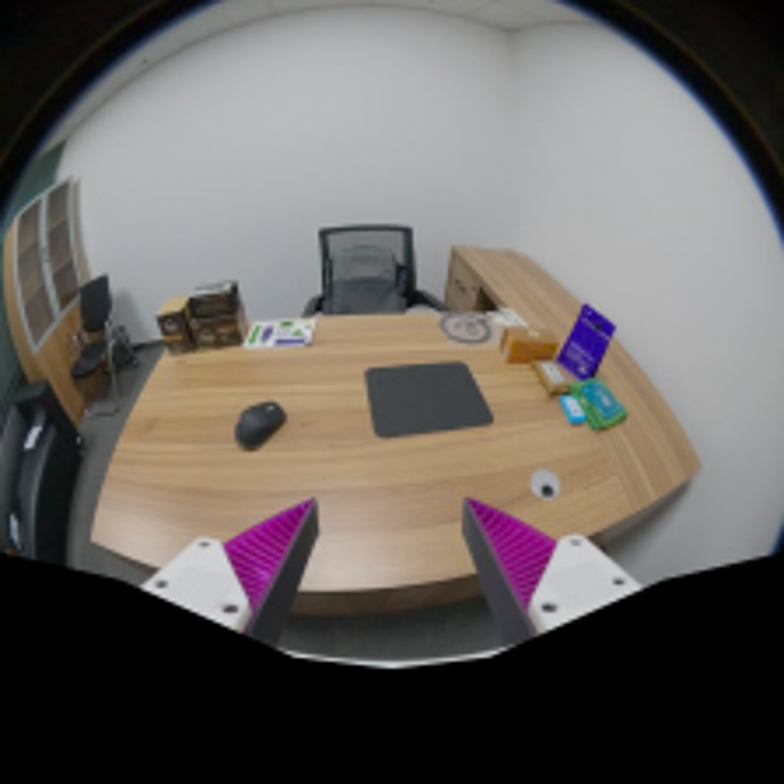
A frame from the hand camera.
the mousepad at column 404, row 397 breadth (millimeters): 248
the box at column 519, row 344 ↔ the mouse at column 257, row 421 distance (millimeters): 644
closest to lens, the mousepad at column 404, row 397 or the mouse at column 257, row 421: mouse
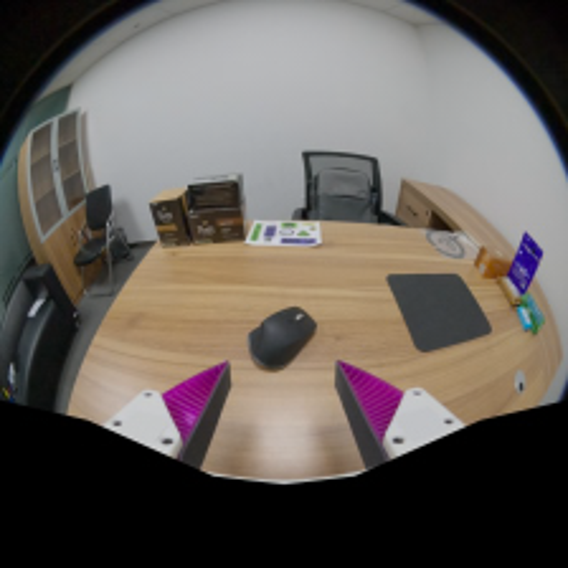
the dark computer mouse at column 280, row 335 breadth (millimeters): 63
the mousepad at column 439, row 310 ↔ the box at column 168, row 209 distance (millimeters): 682
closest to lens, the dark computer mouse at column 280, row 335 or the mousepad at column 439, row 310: dark computer mouse
